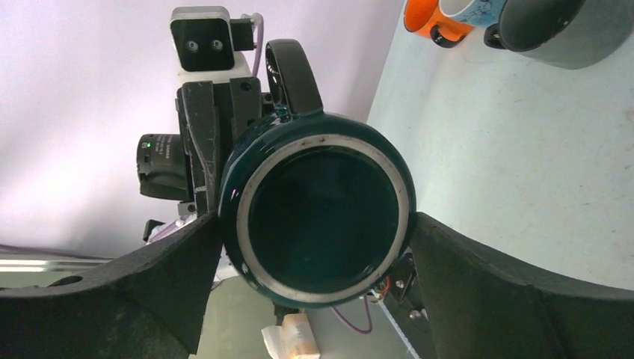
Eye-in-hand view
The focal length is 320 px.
Question: Give me the depth of pixel (398,254). Use cm.
Answer: 13.8 centimetres

Question: How far do you reckon pixel (297,129) is from pixel (591,39) (cm)?
Answer: 34.6 centimetres

Question: What's the distance from my viewpoint to pixel (297,129) (cm)?
Answer: 11.9 centimetres

Question: the depth at pixel (513,226) (cm)?
Answer: 40.2 centimetres

